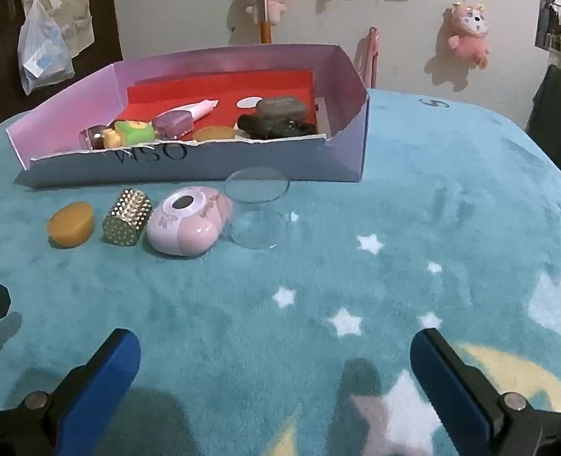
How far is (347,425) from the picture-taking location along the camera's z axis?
0.113 m

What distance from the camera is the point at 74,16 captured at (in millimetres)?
826

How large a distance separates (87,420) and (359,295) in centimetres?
13.6

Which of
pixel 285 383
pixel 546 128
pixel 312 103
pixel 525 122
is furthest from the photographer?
pixel 525 122

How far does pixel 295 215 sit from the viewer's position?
0.215 metres

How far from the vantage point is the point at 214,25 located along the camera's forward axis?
1.113m

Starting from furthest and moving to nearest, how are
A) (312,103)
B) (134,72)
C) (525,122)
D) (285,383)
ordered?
(525,122) → (134,72) → (312,103) → (285,383)

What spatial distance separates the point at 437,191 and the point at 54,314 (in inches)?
10.93

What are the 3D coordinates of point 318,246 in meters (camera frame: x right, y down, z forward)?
(0.022, 0.011, 0.193)

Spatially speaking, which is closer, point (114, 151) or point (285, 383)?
point (285, 383)

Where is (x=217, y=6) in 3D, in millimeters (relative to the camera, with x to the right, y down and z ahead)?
(-239, -865, 1055)

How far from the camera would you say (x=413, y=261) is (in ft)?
0.590

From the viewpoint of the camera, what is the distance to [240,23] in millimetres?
1093

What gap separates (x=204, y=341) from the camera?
14.6 centimetres

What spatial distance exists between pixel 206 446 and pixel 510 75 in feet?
4.918

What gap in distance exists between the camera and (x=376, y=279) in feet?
0.562

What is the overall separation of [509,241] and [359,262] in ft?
0.377

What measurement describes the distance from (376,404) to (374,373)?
1.5cm

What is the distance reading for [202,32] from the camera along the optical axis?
1.135 metres

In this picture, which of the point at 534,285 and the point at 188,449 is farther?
the point at 534,285

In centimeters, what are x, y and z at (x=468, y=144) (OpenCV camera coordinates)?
(19.8, -8.9, 29.9)

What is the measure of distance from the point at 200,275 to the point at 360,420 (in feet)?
0.371

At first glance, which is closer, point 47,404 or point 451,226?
point 47,404
